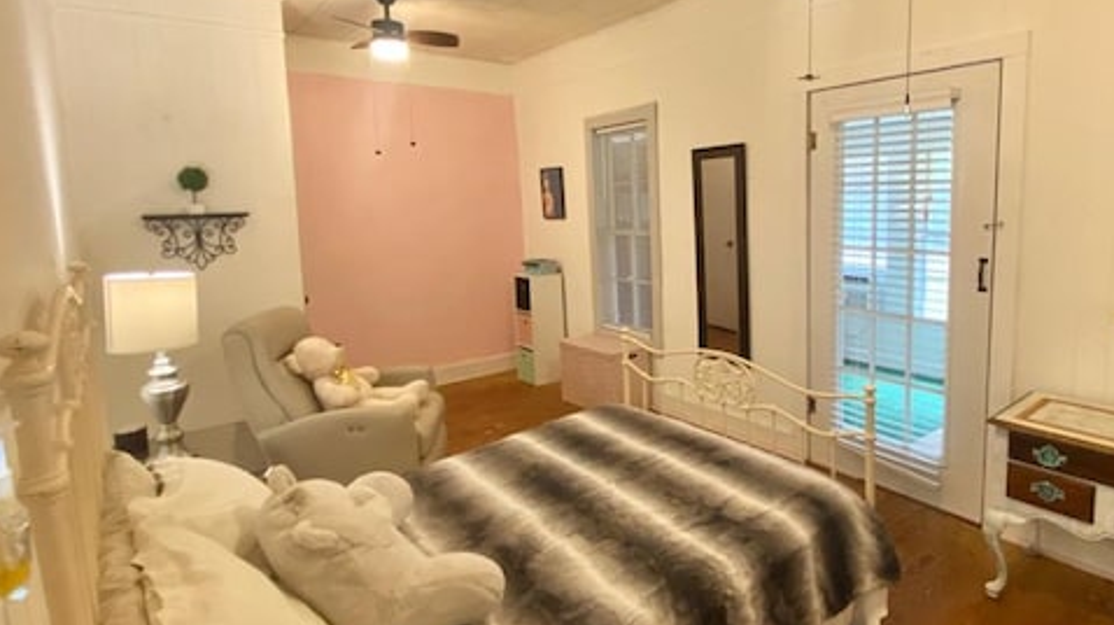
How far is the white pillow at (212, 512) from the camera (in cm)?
145.3
